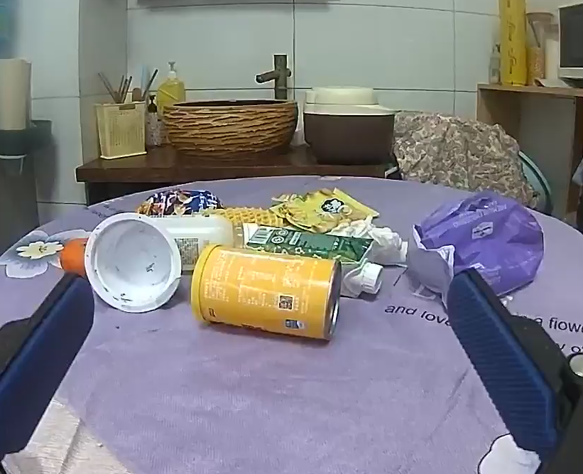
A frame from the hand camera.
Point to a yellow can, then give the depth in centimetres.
(266, 291), 33.6 cm
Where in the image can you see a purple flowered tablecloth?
(271, 436)
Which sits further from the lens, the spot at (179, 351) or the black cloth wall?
I can't spot any black cloth wall.
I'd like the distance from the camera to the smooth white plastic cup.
43.2 cm
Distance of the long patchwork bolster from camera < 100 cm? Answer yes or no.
I can't tell, because I don't see any long patchwork bolster.
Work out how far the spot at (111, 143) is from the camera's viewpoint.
114.7 cm
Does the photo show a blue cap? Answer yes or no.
no
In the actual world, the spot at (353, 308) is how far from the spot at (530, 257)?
19.8 cm
